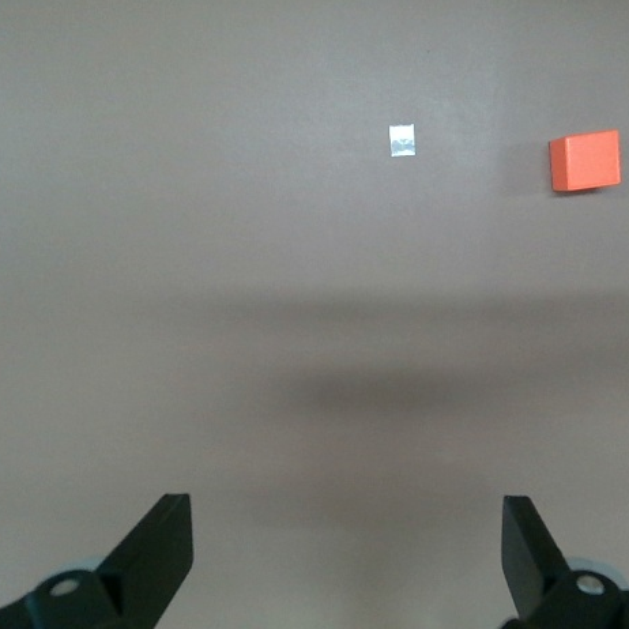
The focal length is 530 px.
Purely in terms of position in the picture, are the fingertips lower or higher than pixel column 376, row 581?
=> higher
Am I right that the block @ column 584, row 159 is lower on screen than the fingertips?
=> no
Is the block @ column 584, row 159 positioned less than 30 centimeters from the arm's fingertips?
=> no
